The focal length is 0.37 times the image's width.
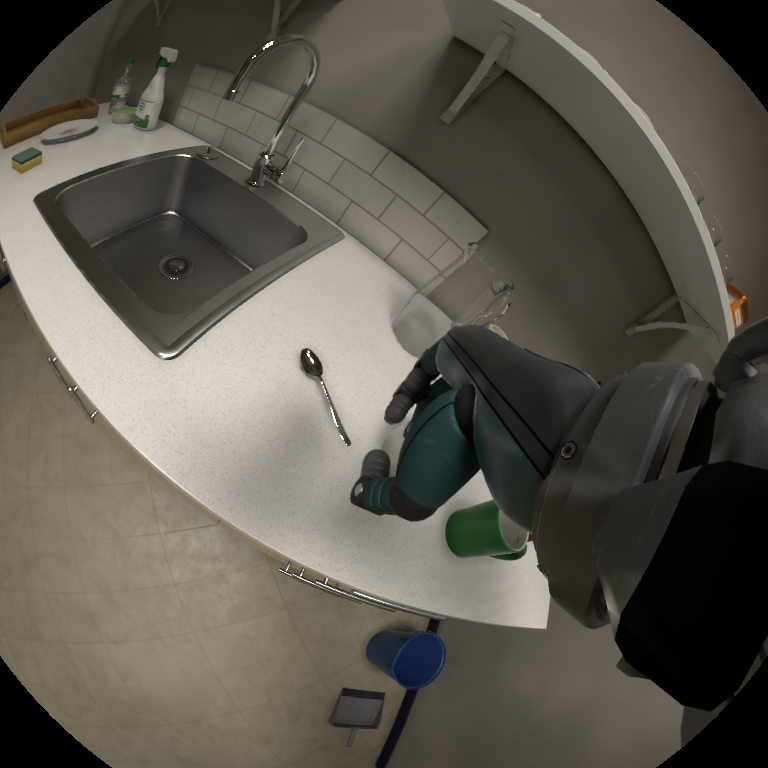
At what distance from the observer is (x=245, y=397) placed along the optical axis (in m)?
0.29

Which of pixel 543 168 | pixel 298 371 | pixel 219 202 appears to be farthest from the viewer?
pixel 219 202

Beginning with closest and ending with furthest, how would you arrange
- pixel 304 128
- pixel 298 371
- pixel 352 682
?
pixel 298 371 → pixel 304 128 → pixel 352 682

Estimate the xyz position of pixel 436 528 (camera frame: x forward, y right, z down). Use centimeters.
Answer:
(35.4, 7.3, 20.0)

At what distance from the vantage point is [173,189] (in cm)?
47.1

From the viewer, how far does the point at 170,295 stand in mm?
444

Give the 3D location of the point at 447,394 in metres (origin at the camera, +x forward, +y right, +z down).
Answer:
(0.095, 0.022, 0.004)

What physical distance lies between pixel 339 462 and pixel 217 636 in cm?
104.7

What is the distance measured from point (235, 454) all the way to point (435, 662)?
1.32 meters

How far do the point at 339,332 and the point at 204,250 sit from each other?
45.9 centimetres

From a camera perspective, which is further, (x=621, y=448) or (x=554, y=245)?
(x=554, y=245)

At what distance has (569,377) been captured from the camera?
63 mm

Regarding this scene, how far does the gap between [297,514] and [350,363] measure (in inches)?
8.92

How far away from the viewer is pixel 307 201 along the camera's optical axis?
0.58 m

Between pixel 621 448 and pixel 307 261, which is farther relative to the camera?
pixel 307 261

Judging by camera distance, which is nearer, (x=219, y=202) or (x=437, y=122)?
(x=437, y=122)

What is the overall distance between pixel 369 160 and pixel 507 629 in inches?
64.51

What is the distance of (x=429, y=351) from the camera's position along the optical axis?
0.533 feet

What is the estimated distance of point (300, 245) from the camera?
48.0 cm

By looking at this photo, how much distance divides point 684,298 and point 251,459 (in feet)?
2.92

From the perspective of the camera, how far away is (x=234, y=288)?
0.35 metres

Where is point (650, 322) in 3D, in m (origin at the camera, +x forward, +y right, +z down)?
(0.488, 0.686, -0.158)

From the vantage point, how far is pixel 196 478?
218mm
